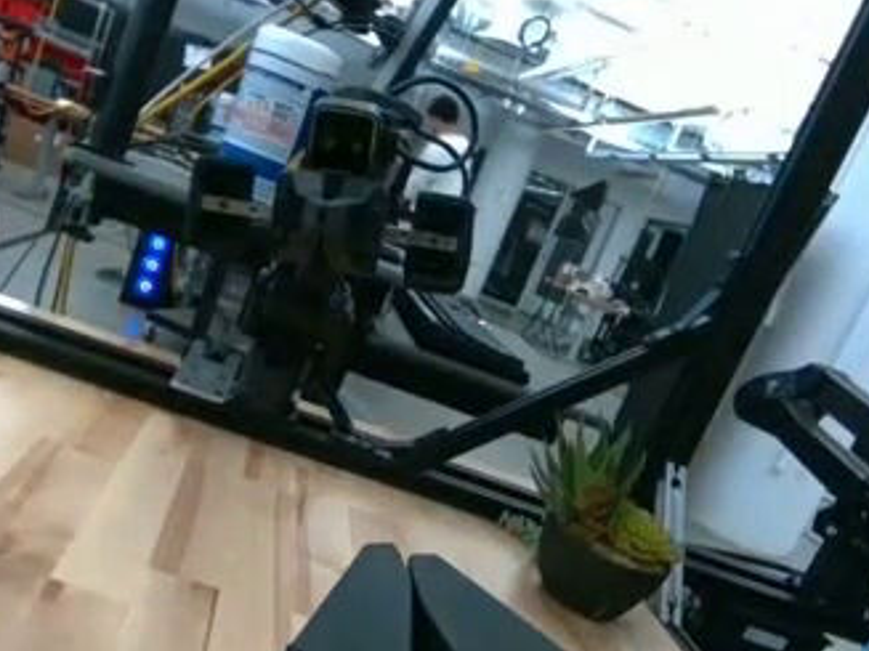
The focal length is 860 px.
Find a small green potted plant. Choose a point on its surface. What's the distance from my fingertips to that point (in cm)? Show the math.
Where the fingertips would meet: at (417, 587), depth ~ 11.0 cm
Small green potted plant: at (604, 540), depth ~ 83.8 cm
Ahead = object depth - fingertip depth = 83.8 - 11.0 = 72.8 cm
Right of the fingertips ~ 25.0 cm
Down from the fingertips ~ 8.2 cm
Straight-line distance = sqrt(ahead**2 + right**2 + down**2) = sqrt(72.8**2 + 25.0**2 + 8.2**2) = 77.4 cm
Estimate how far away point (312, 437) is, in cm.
100.3
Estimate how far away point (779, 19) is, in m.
4.705
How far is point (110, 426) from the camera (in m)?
0.864
